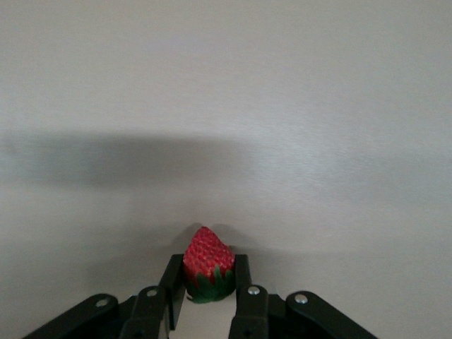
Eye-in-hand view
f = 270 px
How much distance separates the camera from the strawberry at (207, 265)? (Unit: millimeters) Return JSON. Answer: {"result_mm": 141}
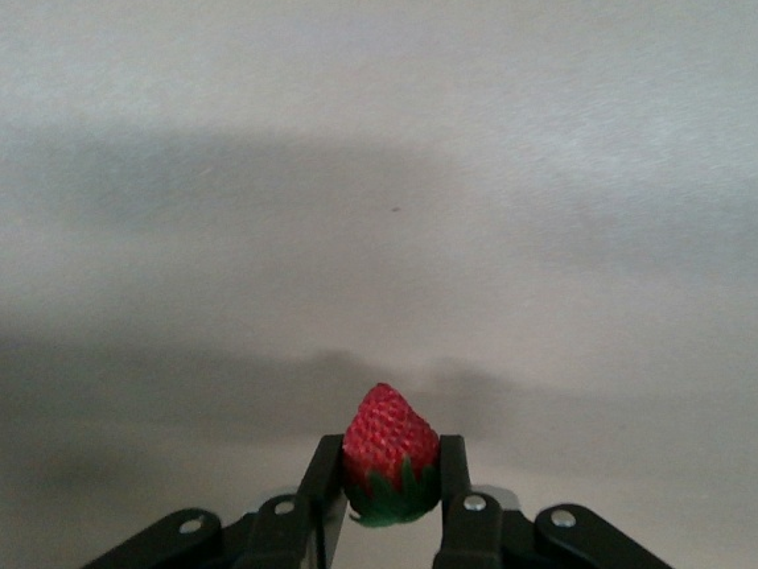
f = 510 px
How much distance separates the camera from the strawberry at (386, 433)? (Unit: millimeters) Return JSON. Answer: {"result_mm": 146}
